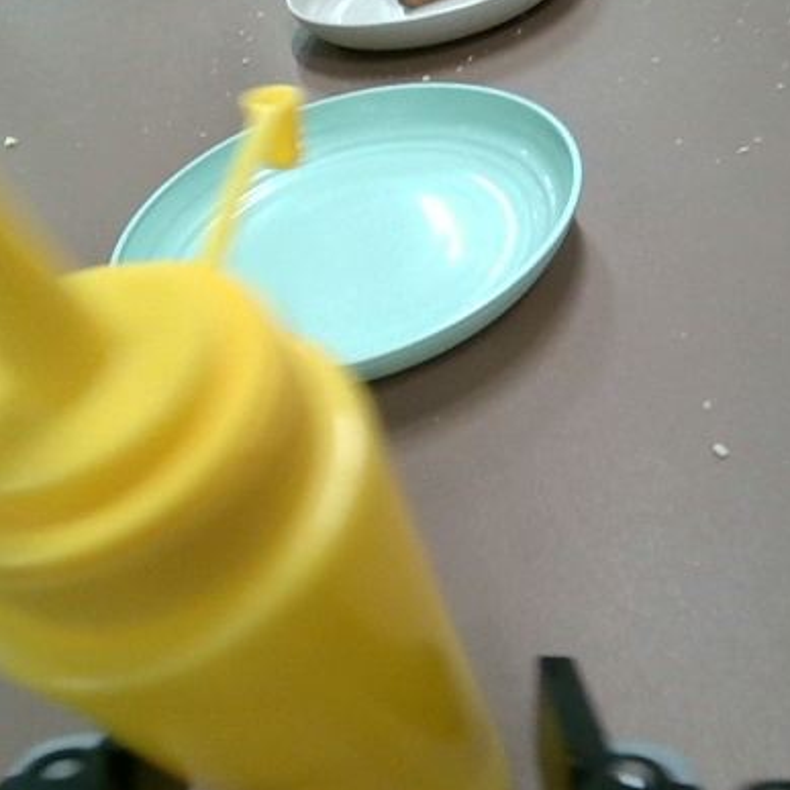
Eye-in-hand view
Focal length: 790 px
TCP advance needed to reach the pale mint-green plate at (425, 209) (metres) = 0.20
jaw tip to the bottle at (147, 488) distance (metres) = 0.11
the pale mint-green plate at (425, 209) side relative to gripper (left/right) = right
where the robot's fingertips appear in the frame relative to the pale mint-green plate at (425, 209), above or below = below
